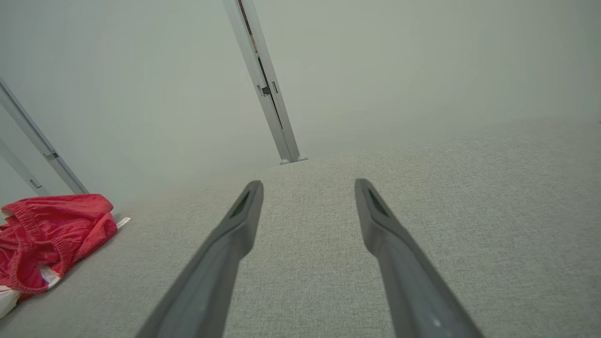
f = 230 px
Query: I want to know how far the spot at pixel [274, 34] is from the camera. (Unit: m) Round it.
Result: 0.64 m.
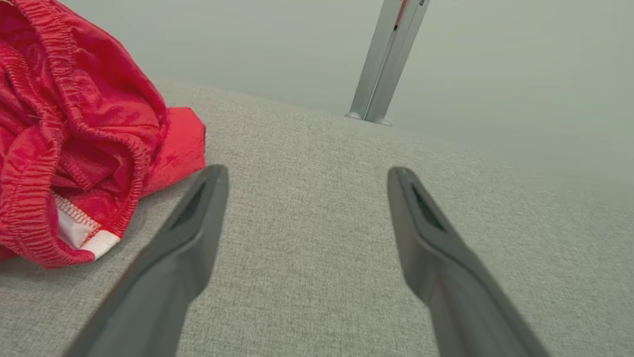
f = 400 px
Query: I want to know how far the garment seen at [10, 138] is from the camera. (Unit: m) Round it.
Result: 0.20 m.
